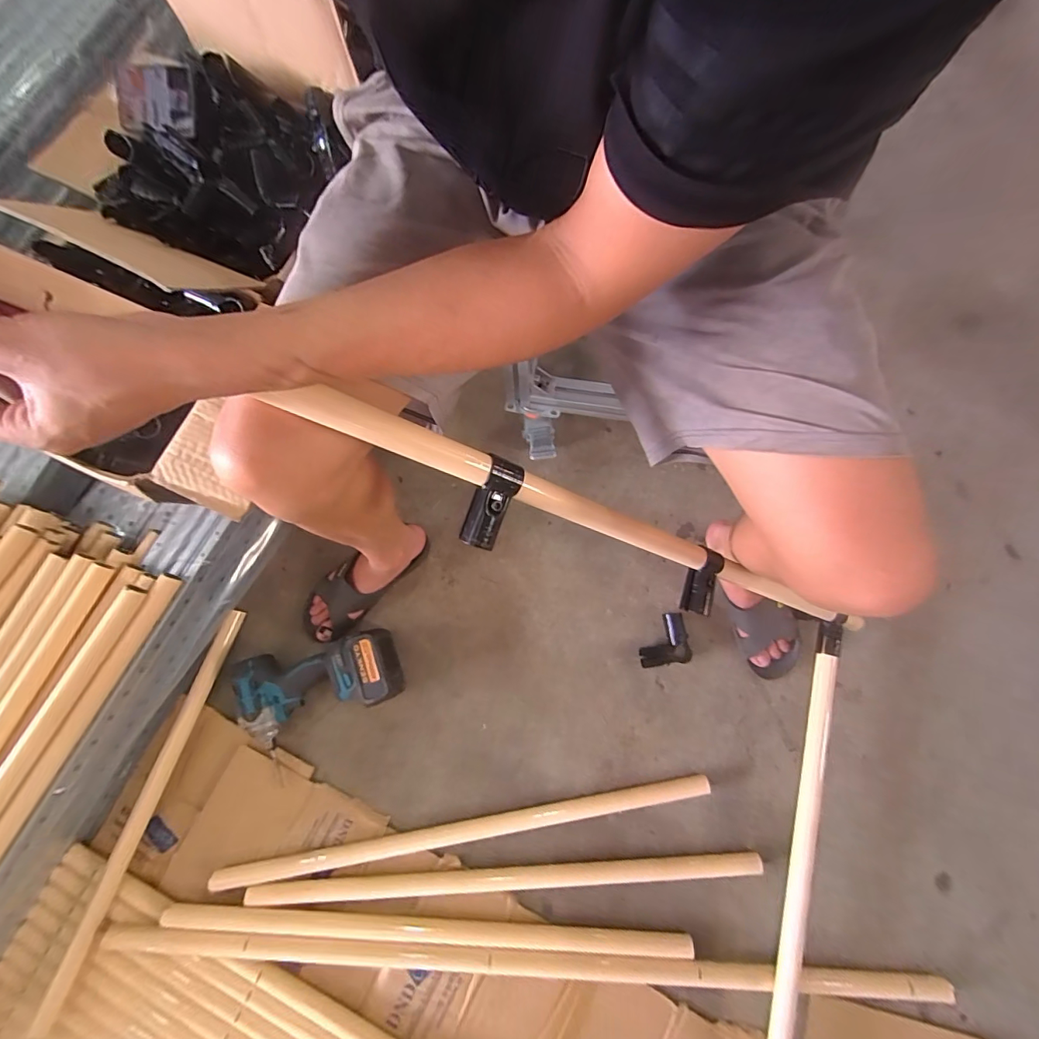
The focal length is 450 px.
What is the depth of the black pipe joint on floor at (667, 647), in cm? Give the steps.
Edges: (665, 612), (665, 666)
True size ≈ 8.9 cm
Size in the image = 666 - 612 = 54 px
Distance = focal length * true size / size in the image = 450 * 8.9 / 54 = 74.2 cm
